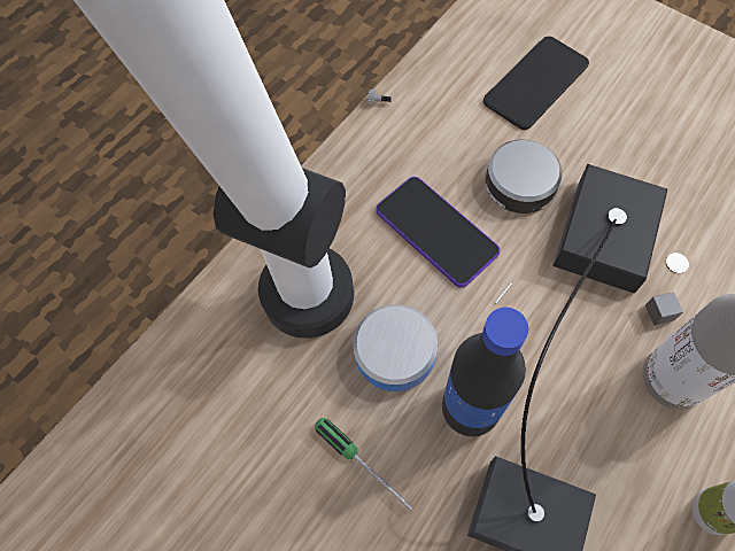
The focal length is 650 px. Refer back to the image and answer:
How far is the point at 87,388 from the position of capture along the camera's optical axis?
4.543 ft

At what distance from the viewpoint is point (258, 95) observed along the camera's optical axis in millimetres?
370

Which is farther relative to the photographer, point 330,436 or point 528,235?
point 528,235

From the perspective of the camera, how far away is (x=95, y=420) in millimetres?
662

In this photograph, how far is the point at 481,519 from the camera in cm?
56.7

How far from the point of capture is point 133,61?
30.2cm

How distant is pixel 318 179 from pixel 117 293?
1093 millimetres

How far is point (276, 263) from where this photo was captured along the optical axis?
57.4 cm

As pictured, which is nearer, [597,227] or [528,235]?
[597,227]

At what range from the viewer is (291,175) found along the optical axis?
456 mm

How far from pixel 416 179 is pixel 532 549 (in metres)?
0.41

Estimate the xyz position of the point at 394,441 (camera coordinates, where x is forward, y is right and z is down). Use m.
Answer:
(0.640, 0.027, 0.164)

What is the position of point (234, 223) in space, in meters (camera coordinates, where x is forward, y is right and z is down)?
(0.519, -0.104, -0.041)

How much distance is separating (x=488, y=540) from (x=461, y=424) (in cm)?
10.3

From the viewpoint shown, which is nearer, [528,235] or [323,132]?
[528,235]

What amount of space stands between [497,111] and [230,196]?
450mm

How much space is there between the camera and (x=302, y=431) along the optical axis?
2.126 feet

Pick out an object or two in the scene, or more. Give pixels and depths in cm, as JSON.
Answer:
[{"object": "bottle", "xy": [720, 346], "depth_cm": 51.0}, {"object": "phone", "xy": [438, 231], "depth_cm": 72.8}]
